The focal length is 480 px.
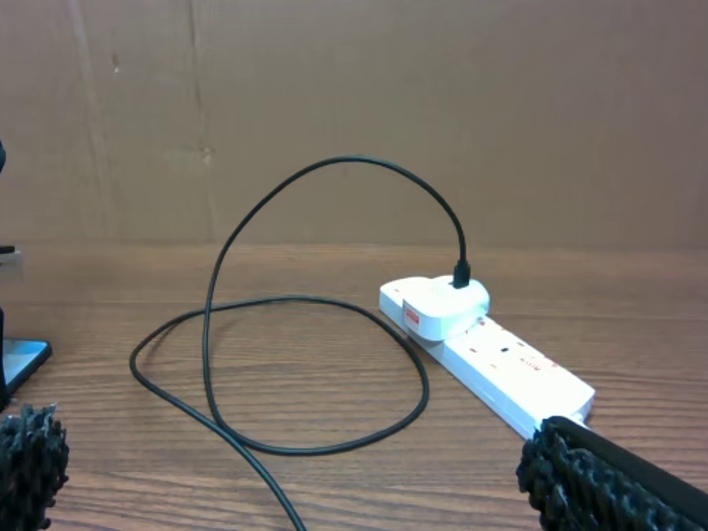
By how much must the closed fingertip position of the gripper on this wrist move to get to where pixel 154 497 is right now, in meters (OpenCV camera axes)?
(-0.112, 0.108, 0.186)

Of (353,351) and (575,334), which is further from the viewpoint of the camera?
(575,334)

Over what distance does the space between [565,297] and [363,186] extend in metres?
0.258

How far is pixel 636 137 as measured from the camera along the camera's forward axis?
0.579 m

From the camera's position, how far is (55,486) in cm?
8.6

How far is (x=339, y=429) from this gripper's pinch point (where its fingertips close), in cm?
25.6

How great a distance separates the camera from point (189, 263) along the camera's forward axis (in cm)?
57.3

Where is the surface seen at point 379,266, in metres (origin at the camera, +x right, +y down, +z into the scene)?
(0.029, 0.001, 0.573)

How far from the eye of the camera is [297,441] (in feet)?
1.069

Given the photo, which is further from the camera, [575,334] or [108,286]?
[108,286]

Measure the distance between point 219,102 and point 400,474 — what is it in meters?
0.450

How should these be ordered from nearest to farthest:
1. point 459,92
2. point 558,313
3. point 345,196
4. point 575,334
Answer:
point 575,334, point 558,313, point 459,92, point 345,196

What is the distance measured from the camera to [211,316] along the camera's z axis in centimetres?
46.6

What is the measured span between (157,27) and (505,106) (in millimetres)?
405

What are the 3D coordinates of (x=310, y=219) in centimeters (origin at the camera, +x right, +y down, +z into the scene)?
(-5.8, -6.0, 61.9)

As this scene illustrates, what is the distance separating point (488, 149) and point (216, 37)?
34.1 centimetres

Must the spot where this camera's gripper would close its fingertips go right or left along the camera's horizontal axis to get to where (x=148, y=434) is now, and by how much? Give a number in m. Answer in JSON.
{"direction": "left", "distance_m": 0.135}

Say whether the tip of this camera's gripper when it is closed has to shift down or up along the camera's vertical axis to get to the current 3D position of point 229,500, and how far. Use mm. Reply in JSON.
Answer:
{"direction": "down", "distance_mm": 108}

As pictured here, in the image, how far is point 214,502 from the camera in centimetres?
28.0

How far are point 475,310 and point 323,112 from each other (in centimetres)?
30.1

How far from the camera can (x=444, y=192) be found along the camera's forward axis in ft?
1.987

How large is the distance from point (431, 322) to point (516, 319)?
129 mm

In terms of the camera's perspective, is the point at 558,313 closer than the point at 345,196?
Yes

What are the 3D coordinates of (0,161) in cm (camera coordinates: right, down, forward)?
(-24.3, -7.2, 30.4)

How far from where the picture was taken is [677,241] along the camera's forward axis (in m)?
0.637

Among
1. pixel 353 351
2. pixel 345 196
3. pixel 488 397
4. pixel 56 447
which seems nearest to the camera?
pixel 56 447

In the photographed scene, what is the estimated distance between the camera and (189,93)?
548mm
